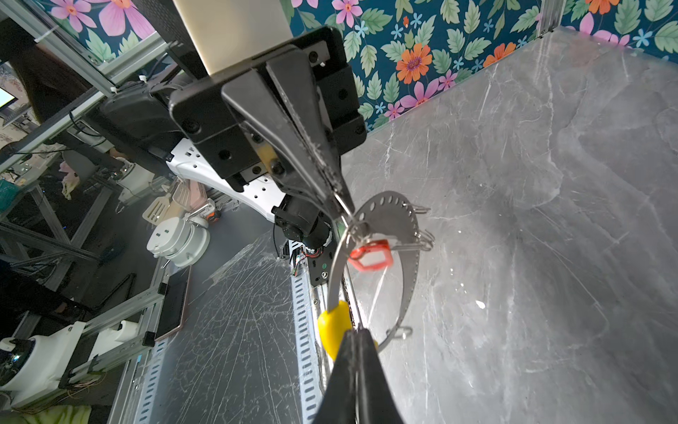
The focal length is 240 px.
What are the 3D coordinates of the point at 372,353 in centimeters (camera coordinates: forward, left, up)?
(7.7, -0.6, -4.5)

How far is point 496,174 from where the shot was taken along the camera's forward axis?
467mm

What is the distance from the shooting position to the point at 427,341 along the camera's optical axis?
0.363 metres

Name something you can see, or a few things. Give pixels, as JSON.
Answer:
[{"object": "keyring", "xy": [413, 257]}, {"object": "red tag", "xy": [370, 255]}]

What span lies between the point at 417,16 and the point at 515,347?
675 millimetres

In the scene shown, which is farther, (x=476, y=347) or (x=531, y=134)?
(x=531, y=134)

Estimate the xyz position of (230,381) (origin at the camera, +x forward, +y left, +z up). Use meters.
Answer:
(0.442, 0.233, -0.308)

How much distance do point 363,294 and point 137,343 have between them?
0.559m

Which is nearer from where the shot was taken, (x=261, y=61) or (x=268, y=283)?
(x=261, y=61)

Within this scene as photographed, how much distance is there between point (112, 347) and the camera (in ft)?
2.001

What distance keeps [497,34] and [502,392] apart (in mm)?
790

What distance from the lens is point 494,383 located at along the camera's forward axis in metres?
0.310

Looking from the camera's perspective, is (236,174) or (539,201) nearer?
(236,174)

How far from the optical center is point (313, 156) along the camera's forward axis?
0.321ft

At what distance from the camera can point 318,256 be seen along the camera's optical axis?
51.1cm

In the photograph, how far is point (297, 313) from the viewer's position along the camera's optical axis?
1.523ft

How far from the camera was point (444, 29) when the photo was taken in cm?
62.3

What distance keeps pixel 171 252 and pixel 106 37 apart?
45.1cm
